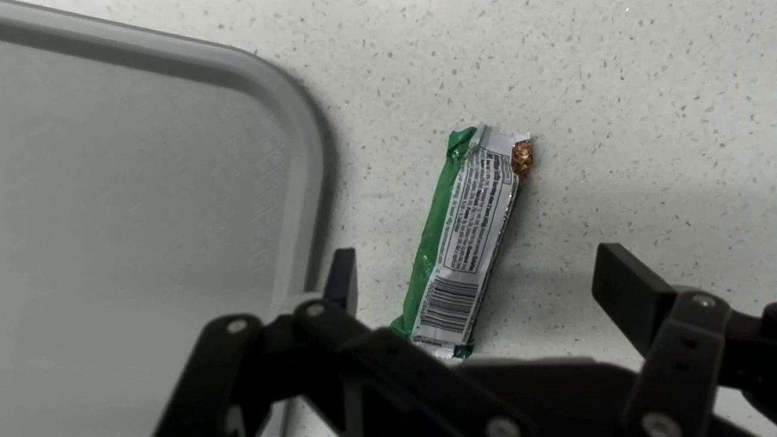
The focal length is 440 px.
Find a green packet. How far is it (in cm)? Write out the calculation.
Location: (478, 182)
Edge pixels: (424, 227), (496, 249)
Size in pixels = √((496 − 424)² + (249 − 227)²) = 75 px
Actual size ≈ 4.0 cm
Distance from the camera = focal length × actual size / size in pixels = 440 × 4.0 / 75 = 23.5 cm
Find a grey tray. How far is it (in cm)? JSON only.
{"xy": [162, 152], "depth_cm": 24.0}
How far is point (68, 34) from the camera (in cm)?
21.2
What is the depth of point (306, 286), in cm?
24.8
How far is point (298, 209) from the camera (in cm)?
23.3
